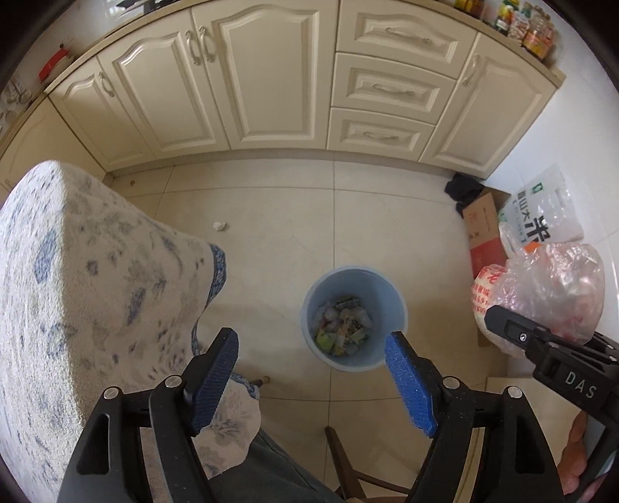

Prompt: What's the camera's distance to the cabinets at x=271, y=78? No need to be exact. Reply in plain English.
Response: From the viewpoint of this photo, the cabinets at x=271, y=78 are 577 millimetres away.

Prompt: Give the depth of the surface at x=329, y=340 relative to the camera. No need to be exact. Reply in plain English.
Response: The surface at x=329, y=340 has a depth from the camera of 692 millimetres.

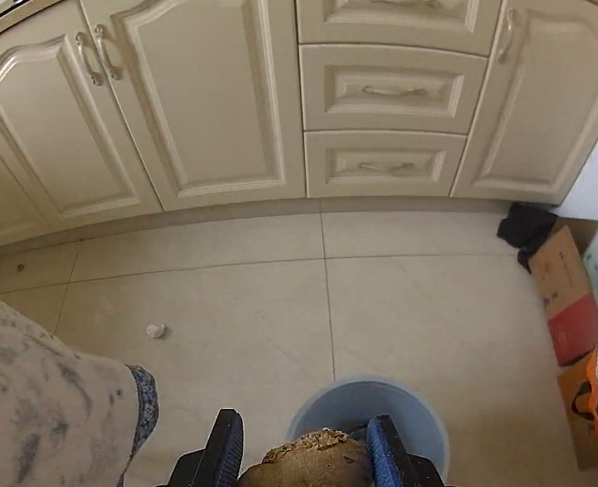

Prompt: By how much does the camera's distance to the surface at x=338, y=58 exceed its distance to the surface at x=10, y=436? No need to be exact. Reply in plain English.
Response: The front-to-back separation from the surface at x=10, y=436 back to the surface at x=338, y=58 is 572 millimetres.

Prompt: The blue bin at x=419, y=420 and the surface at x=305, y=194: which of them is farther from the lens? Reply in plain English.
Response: Seen from the camera, of the blue bin at x=419, y=420 and the surface at x=305, y=194 the further one is the surface at x=305, y=194.

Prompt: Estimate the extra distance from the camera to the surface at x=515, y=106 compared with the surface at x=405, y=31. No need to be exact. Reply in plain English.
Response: Along the depth axis, the surface at x=515, y=106 lies beyond the surface at x=405, y=31 by 113 millimetres.

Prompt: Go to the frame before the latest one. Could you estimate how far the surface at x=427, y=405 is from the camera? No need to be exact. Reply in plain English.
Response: The range from the camera to the surface at x=427, y=405 is 62 millimetres.

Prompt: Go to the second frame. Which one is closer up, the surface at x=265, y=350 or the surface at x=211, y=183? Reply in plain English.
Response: Between the surface at x=265, y=350 and the surface at x=211, y=183, the one that comes first in depth is the surface at x=265, y=350.

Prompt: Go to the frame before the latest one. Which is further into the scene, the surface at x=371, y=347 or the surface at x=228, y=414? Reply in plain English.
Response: Of the surface at x=371, y=347 and the surface at x=228, y=414, the one sitting further away is the surface at x=371, y=347.

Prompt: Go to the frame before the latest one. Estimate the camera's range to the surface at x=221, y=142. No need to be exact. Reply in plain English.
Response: The distance from the camera to the surface at x=221, y=142 is 852 millimetres.

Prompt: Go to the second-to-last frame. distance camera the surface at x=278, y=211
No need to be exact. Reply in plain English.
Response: The distance between the lens and the surface at x=278, y=211 is 894 millimetres.

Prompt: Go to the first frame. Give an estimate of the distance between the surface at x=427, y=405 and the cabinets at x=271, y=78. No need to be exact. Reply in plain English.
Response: A straight line from the surface at x=427, y=405 to the cabinets at x=271, y=78 would be 846 millimetres long.

